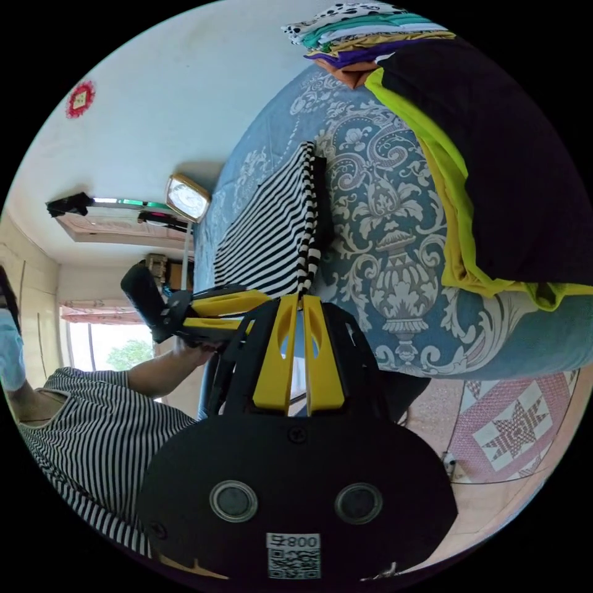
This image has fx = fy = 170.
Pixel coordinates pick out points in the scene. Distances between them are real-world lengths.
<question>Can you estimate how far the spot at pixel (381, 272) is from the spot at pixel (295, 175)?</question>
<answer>About 31.9cm.</answer>
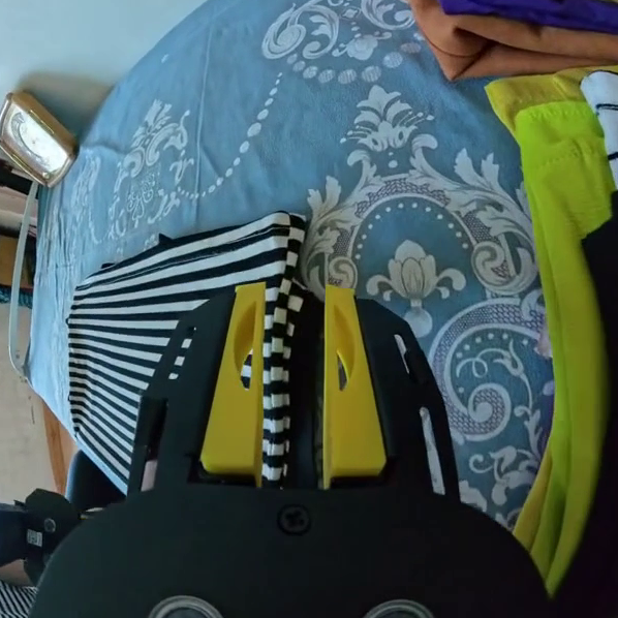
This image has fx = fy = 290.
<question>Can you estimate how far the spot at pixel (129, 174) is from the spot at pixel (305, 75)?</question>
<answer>About 48.0cm.</answer>
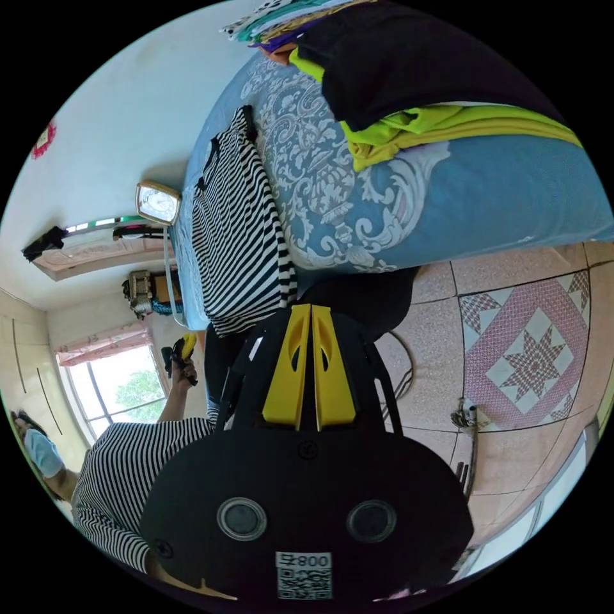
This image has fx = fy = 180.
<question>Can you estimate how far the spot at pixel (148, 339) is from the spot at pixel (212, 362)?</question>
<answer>About 385.9cm.</answer>
